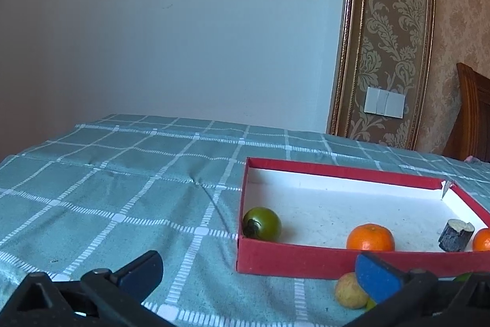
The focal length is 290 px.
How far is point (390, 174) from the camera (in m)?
0.394
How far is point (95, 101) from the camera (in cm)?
82.2
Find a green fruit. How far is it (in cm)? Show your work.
Position in the image: (262, 223)
Endpoints: (242, 220), (281, 226)
Apparent size = √((281 − 242)² + (226 − 220)²) = 39 px
Actual size ≈ 3.4 cm
Depth = focal length × actual size ÷ apparent size = 290 × 3.4 ÷ 39 = 25.3 cm
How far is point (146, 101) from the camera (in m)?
0.856
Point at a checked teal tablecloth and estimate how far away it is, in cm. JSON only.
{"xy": [111, 193], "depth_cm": 31.5}
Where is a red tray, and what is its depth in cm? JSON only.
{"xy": [348, 262], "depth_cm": 21.2}
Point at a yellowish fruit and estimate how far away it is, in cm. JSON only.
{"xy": [351, 290], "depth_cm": 18.8}
